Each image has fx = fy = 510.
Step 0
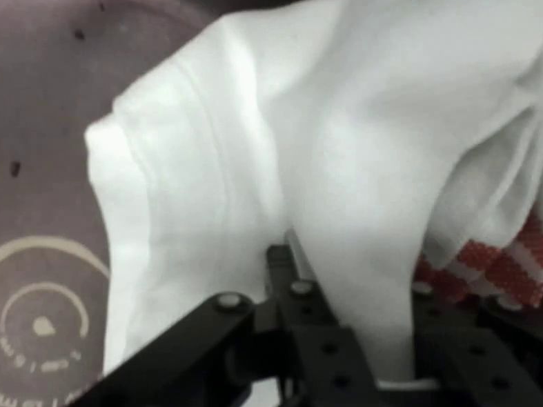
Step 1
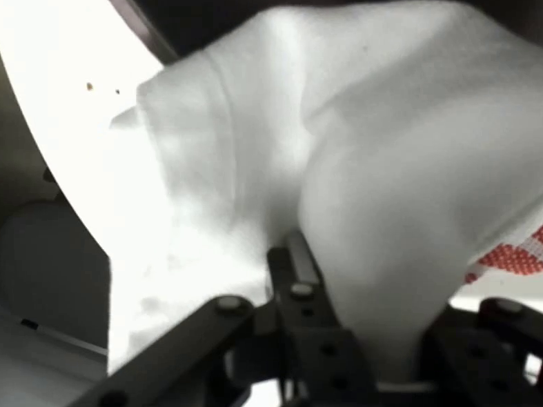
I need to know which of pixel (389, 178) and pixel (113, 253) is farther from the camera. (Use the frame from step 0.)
Pixel (113, 253)

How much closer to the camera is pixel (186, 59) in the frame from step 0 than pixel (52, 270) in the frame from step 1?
79.5 centimetres

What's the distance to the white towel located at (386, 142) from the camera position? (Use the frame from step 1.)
13.6 centimetres

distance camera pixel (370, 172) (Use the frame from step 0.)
13.1 centimetres

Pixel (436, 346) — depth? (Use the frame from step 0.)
10.1 centimetres

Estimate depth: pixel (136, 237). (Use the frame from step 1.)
16.4 centimetres

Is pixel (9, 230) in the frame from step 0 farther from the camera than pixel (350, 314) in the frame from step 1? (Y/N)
Y

